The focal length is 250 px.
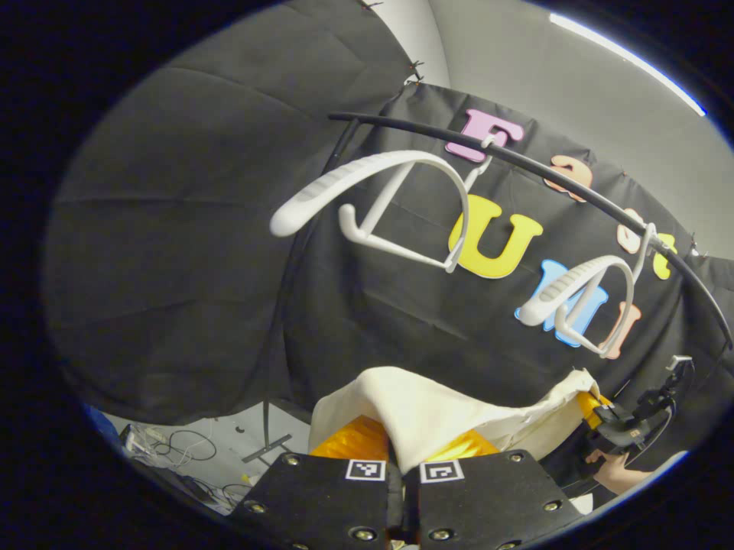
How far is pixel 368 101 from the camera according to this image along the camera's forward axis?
0.797 m

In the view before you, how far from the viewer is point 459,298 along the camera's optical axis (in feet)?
2.544

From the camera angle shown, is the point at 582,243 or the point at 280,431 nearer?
the point at 582,243

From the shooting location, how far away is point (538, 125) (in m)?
0.700

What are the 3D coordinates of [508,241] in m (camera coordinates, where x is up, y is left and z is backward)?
(0.139, -0.491, -0.743)

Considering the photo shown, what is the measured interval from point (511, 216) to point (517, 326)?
0.445m

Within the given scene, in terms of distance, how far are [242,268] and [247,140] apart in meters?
0.493

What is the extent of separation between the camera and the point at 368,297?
0.891 meters

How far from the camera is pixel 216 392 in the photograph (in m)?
0.851

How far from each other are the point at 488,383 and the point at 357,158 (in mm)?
1114

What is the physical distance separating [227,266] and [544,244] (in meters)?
1.102

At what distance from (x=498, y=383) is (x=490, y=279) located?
0.428m

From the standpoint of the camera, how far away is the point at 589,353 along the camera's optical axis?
1.817ft

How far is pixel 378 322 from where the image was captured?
0.877 m

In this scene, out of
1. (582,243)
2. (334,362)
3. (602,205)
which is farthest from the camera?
(334,362)

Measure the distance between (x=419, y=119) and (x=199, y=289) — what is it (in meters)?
1.162

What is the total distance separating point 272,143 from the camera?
642mm

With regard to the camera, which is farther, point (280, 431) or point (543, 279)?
point (280, 431)

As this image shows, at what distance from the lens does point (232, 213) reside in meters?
0.679

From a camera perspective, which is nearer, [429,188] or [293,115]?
[293,115]

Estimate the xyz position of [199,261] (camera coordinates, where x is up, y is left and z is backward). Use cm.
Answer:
(5.0, 54.8, -65.9)

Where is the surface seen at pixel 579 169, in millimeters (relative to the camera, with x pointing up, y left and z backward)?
(533, -877, -643)

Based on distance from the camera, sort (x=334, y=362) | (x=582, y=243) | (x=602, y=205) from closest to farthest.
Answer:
(x=602, y=205), (x=582, y=243), (x=334, y=362)
